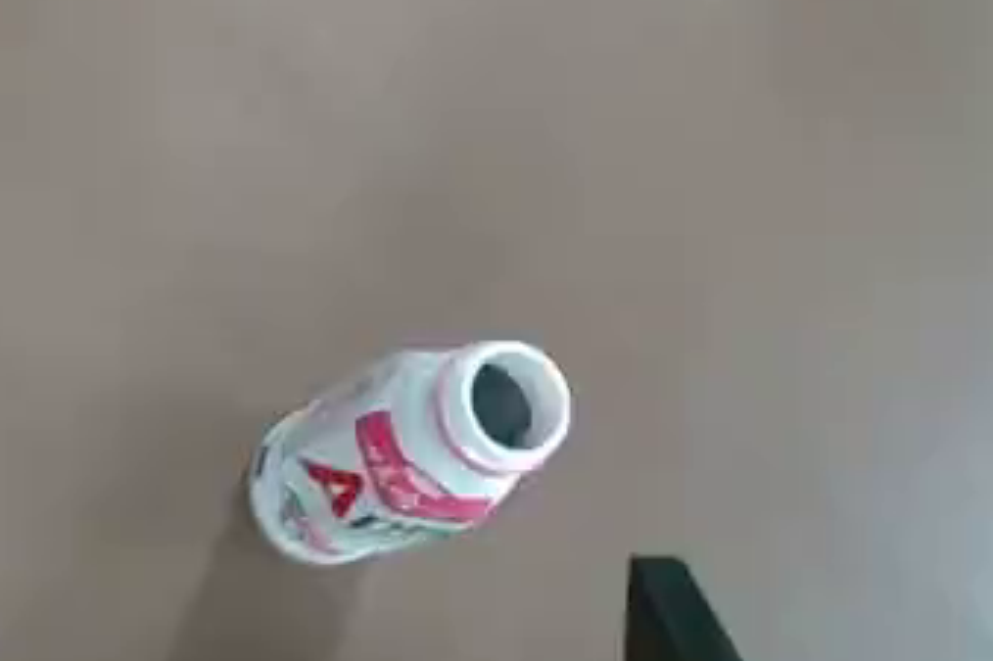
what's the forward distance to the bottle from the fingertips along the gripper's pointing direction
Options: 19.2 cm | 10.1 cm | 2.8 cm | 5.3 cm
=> 19.2 cm
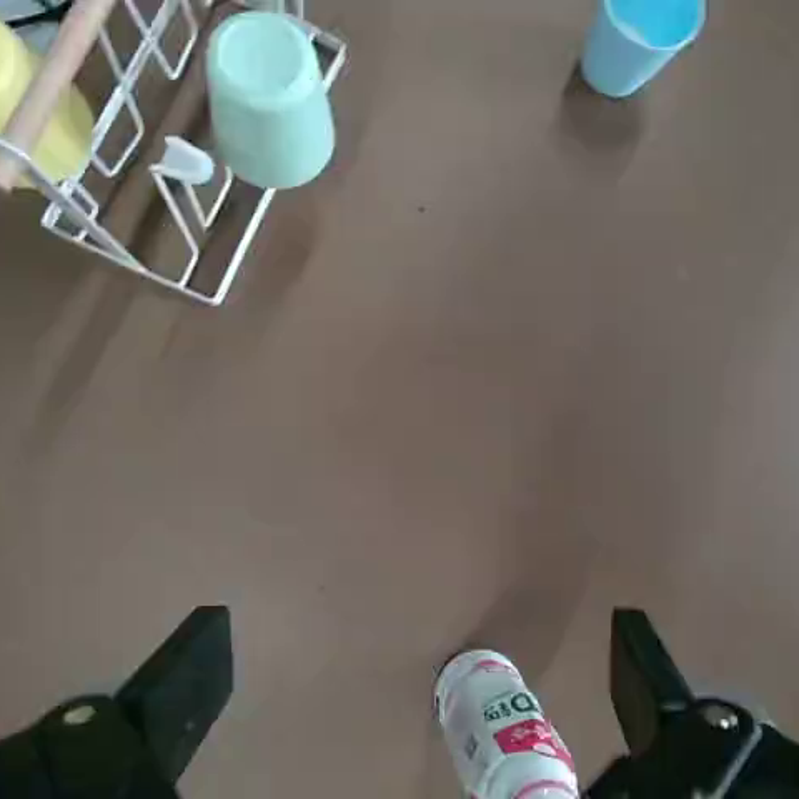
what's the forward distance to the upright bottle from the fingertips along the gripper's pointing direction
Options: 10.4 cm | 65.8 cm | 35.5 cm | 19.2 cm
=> 19.2 cm
